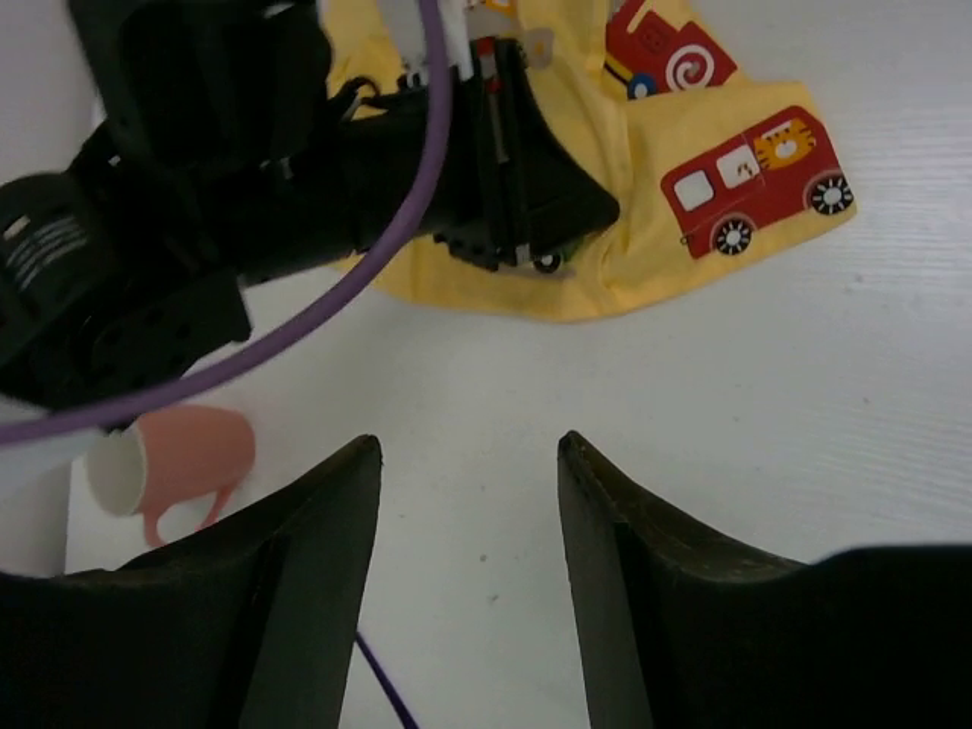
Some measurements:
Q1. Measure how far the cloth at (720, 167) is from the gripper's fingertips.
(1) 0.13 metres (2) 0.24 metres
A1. (2)

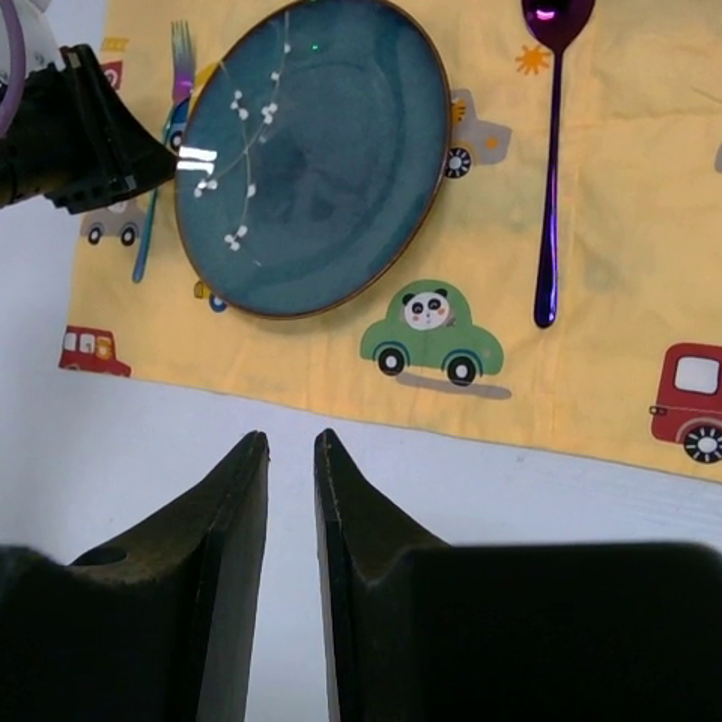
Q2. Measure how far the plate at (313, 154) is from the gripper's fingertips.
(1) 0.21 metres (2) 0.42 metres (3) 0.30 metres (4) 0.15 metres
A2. (3)

